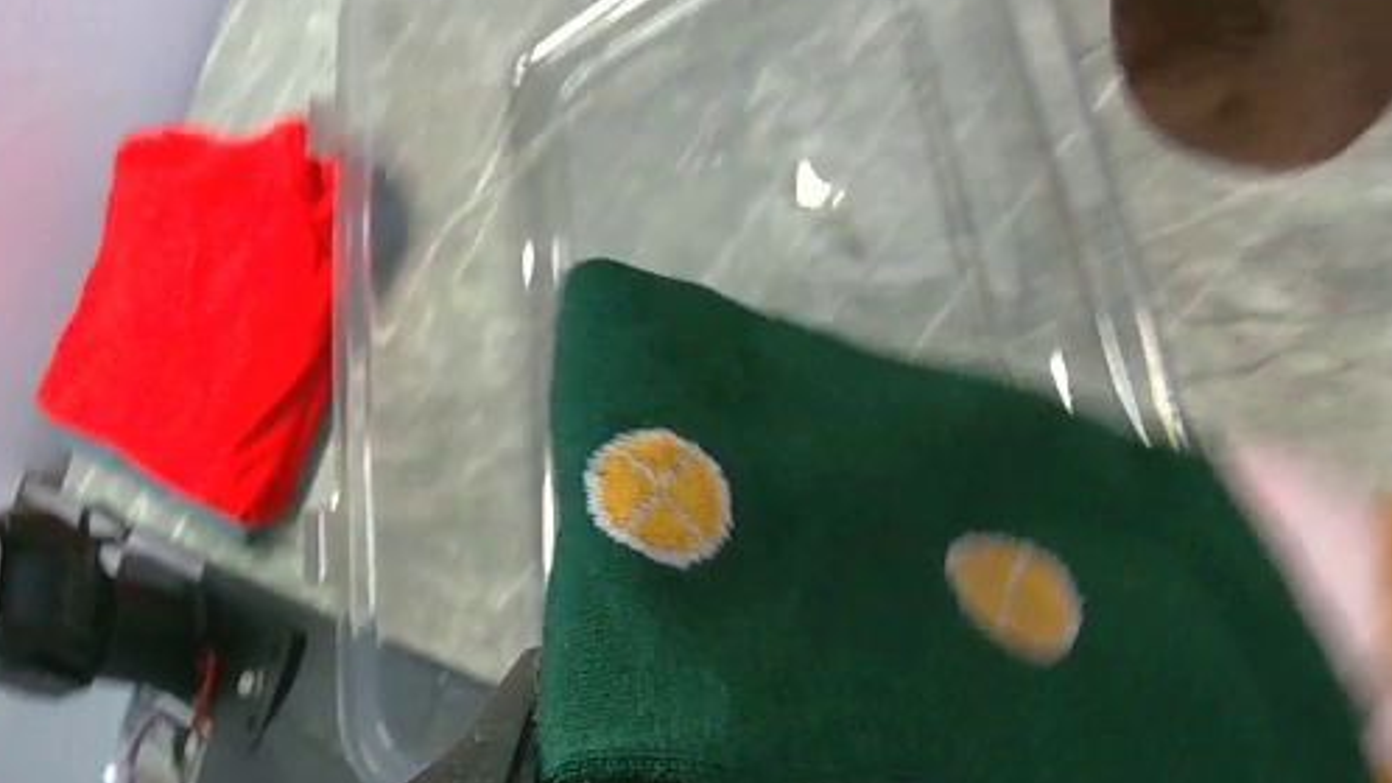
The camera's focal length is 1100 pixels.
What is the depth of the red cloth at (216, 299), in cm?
65.3
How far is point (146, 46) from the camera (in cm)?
83.9
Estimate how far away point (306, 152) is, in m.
0.61
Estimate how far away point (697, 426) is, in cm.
13.5
